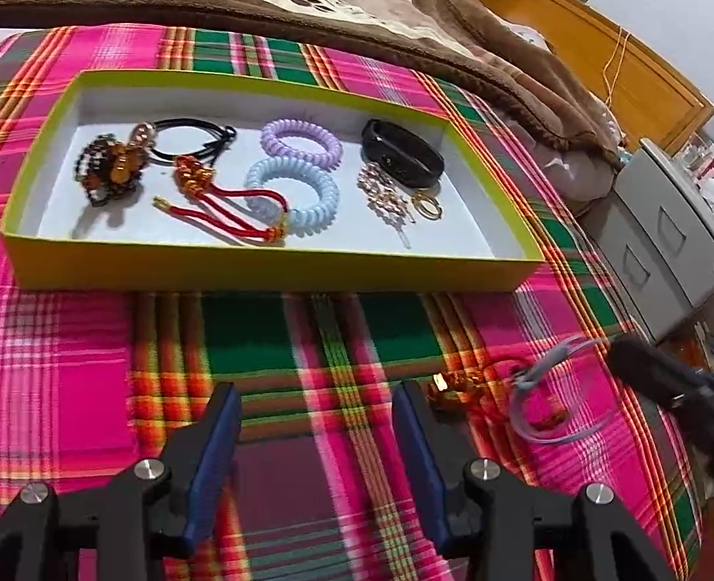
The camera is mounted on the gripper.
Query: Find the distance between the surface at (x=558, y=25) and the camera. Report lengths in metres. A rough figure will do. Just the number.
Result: 1.25
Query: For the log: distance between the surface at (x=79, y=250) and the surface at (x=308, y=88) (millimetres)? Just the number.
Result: 194
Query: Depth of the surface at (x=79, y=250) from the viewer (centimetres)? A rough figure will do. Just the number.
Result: 12
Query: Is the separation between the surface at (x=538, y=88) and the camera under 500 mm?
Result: no
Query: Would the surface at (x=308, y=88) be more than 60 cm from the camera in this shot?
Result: no
